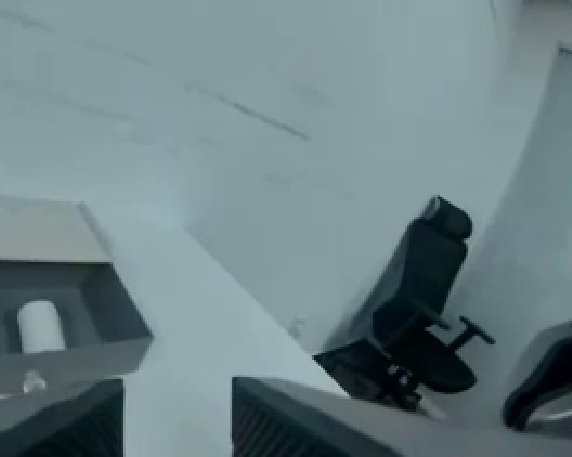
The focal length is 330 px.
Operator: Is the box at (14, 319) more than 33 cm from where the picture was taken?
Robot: nope
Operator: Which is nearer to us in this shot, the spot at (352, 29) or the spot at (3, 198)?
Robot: The spot at (3, 198) is closer.
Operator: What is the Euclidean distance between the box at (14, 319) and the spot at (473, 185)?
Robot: Best guess: 225.7 cm.
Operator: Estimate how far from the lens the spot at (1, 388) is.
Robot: Approximately 15.0 cm.
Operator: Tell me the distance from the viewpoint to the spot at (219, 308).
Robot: Maybe 44.6 cm.
